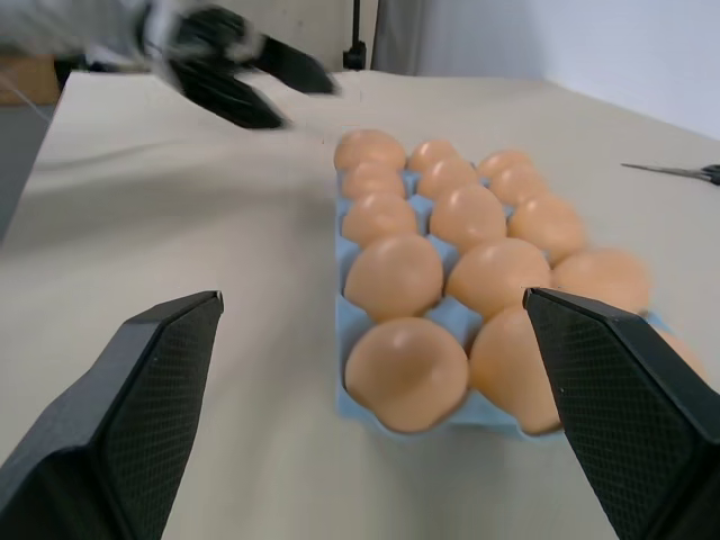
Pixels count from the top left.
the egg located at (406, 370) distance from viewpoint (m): 0.147
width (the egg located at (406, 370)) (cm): 3.9
